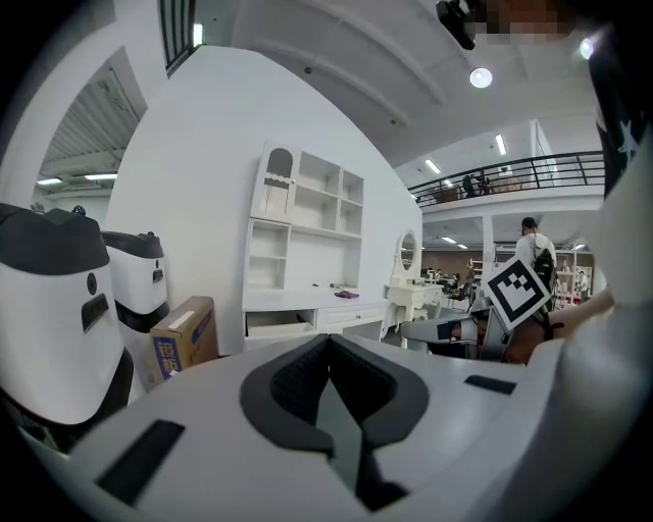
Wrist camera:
Q1. I want to know how far the point at (418, 253) is from the camera. Give it in feet. Just the number.
A1. 7.9

Q2. At what distance from the camera does the point at (227, 167) appear, in feet? Just the number.
A2. 3.3

Q3. Next: the point at (295, 311) or the point at (410, 179), which is closer to the camera?
A3. point at (295, 311)

